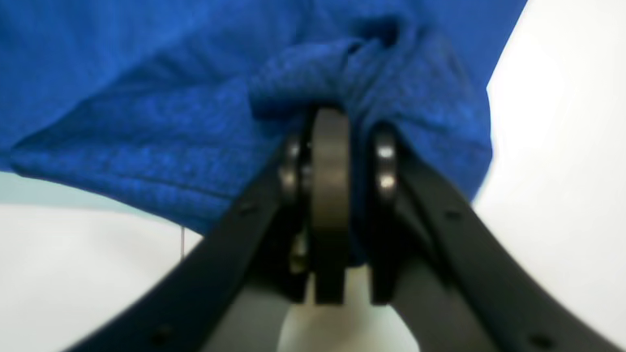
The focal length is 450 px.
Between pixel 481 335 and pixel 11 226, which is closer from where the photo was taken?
pixel 481 335

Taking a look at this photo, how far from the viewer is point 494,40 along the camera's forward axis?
8.09 inches

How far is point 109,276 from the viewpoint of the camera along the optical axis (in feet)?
0.767

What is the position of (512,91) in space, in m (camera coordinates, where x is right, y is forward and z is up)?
(0.104, 0.223, 0.044)

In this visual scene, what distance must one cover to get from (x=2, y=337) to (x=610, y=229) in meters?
0.321

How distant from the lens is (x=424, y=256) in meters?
0.079

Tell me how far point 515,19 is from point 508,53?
17 mm

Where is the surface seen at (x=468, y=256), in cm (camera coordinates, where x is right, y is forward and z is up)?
(2.6, 7.1, -1.3)

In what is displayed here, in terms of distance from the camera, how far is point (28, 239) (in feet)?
0.763

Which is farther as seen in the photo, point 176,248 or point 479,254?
point 176,248

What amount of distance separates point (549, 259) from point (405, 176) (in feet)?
0.565

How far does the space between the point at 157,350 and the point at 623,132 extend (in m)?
0.251

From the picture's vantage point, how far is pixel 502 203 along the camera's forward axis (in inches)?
8.89

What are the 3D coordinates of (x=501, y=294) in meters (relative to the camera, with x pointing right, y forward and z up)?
(0.028, 0.063, -0.017)

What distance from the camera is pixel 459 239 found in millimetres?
75

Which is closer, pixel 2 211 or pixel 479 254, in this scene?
pixel 479 254

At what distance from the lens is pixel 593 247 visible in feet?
0.737

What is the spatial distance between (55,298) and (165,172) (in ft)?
0.381

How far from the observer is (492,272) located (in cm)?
6.7

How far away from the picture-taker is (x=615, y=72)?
0.221 meters

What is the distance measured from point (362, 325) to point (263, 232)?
0.167 metres
